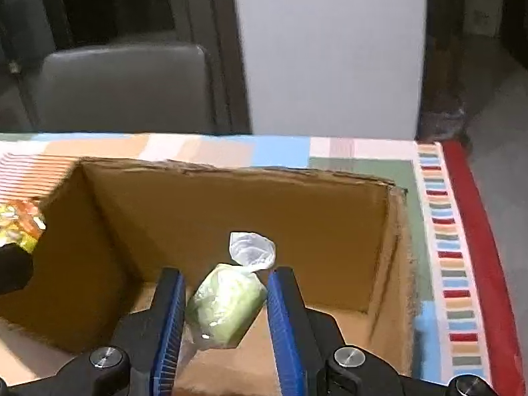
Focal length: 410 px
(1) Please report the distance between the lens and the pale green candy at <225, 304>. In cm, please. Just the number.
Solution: 11.7
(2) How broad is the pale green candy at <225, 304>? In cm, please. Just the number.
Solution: 2.0
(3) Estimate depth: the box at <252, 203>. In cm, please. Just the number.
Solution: 27.3
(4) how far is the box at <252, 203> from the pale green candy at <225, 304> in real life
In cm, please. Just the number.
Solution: 15.8
